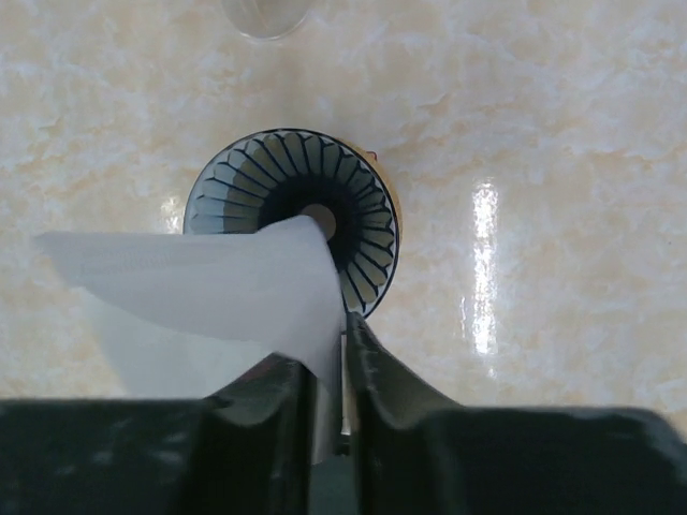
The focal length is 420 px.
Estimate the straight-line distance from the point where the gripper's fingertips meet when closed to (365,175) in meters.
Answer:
0.07

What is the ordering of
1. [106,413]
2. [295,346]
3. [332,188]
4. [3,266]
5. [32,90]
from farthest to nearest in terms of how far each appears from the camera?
[3,266] → [32,90] → [332,188] → [295,346] → [106,413]

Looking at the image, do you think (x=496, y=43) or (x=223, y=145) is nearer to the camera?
(x=496, y=43)

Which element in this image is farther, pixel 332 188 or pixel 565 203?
pixel 565 203

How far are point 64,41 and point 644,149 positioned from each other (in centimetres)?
50.6

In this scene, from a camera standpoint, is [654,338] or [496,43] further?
[654,338]

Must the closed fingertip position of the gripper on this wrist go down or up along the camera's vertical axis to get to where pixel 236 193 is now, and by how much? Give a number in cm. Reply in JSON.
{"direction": "up", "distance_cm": 5.2}

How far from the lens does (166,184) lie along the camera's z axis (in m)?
0.39

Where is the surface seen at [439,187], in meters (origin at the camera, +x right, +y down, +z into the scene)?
(0.082, -0.063, 0.359)

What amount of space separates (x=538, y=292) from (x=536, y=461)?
36.9cm

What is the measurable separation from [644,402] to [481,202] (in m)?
0.23

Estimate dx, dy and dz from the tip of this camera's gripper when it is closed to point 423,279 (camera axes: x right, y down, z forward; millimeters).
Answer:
(75, -4, 226)

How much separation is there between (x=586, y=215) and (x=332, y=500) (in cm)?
36.0

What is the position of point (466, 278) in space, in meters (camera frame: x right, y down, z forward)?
(0.108, 0.015, 0.371)

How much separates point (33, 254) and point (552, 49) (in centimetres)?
50.9

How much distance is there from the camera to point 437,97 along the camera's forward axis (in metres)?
0.35

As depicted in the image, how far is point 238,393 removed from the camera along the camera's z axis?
78 mm

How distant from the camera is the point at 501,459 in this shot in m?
0.03

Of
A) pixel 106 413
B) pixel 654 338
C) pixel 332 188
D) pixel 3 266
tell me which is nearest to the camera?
pixel 106 413

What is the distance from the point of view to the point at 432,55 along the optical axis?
0.34 m

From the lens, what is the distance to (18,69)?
1.255 ft

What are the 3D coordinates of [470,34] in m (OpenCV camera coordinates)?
(0.102, -0.182, 0.335)

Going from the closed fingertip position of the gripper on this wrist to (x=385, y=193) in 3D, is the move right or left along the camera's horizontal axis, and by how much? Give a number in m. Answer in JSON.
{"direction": "right", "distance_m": 0.021}

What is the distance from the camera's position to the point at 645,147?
1.100 ft

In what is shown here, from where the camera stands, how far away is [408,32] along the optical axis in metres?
0.34

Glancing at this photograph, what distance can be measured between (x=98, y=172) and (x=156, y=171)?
58 millimetres

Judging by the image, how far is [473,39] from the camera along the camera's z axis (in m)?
0.34
